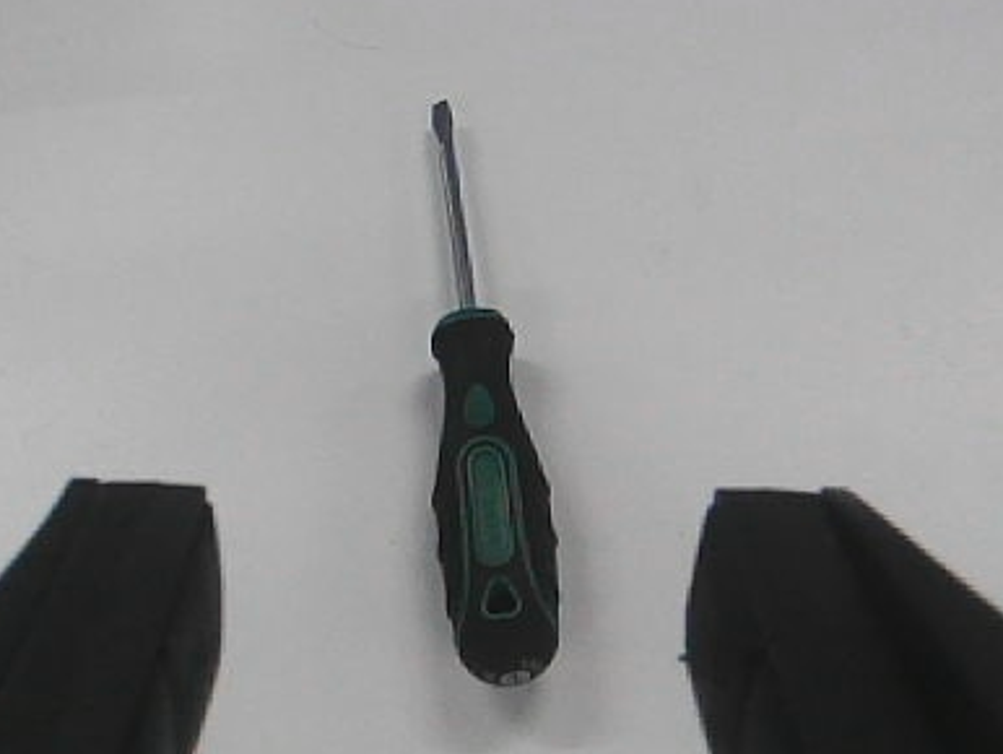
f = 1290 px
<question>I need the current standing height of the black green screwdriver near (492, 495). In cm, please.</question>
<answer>3.3 centimeters.</answer>
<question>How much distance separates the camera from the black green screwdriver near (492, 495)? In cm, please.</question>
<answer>33.4 centimeters.</answer>
